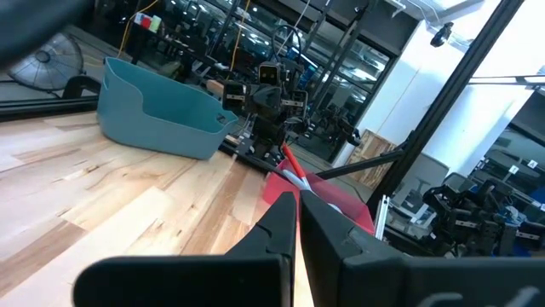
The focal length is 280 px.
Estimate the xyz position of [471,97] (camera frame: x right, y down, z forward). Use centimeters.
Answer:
(277.3, -82.5, 384.4)

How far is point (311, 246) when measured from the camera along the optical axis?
0.08 meters

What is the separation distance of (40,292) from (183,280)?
28.5 centimetres

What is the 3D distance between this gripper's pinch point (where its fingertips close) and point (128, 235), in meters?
0.30

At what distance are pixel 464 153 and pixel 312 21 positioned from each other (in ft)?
9.82

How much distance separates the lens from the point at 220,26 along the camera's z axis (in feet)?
13.88

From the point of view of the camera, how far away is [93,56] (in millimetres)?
3947

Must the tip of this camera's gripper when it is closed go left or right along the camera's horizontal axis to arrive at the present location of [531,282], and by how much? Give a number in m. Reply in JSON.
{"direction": "right", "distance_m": 0.024}

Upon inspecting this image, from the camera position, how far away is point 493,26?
653 mm

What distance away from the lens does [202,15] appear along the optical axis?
13.658 ft

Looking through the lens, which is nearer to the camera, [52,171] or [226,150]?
[52,171]

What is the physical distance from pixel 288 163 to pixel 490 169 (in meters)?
4.58

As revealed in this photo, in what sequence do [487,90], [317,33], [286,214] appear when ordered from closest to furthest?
[286,214]
[487,90]
[317,33]

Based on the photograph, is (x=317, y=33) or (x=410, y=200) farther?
(x=317, y=33)

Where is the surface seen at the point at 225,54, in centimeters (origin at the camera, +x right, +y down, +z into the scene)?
(-77.2, -160.1, 431.9)

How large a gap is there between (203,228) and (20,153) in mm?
262

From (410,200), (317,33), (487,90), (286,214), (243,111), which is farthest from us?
(317,33)

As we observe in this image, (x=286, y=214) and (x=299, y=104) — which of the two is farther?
(x=299, y=104)

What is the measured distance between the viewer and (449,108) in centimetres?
70.5

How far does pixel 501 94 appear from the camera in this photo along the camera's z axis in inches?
144.94

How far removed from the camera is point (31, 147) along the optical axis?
1.260 ft

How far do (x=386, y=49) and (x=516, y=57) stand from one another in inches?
67.15

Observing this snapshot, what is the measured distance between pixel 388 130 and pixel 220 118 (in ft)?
14.58

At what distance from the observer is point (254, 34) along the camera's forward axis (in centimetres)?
433.8

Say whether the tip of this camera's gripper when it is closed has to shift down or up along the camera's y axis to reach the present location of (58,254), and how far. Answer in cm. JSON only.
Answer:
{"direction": "down", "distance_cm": 7.7}

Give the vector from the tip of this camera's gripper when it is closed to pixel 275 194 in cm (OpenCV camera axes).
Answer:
(-0.8, 6.3, 49.6)

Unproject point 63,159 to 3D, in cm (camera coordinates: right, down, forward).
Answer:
(-30.8, 0.4, 39.8)
